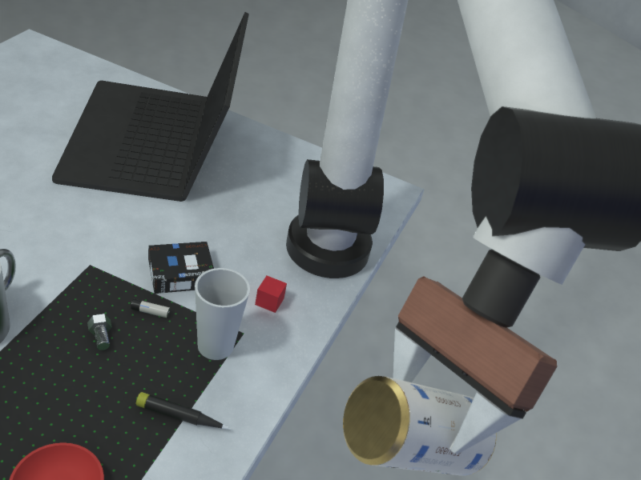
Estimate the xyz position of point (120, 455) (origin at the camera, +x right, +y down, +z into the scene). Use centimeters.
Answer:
(-22.7, 24.5, 85.4)

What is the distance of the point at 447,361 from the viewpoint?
59.3 centimetres

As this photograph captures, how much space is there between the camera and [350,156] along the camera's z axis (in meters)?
1.03

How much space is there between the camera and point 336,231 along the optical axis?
109.6 centimetres

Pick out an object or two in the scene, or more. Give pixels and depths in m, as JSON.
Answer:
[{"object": "box", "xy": [178, 266], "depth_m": 1.053}, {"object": "bolt", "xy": [100, 330], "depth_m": 0.957}]

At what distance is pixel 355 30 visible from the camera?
95.0 centimetres

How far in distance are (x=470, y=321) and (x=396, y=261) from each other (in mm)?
1815

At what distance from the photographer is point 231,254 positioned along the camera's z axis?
1.13 meters

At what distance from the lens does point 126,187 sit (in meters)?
1.19

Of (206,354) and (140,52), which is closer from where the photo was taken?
(206,354)

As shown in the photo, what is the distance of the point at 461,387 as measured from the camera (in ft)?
6.73

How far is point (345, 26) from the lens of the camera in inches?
37.92

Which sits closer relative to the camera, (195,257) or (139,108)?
(195,257)

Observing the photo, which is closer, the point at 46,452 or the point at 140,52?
the point at 46,452

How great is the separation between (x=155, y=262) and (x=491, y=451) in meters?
0.59

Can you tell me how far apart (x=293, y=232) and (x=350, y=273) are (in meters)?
0.11

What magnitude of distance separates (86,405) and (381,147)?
6.918 ft

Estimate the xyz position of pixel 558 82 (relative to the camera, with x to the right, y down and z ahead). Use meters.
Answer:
(0.180, -0.120, 0.570)
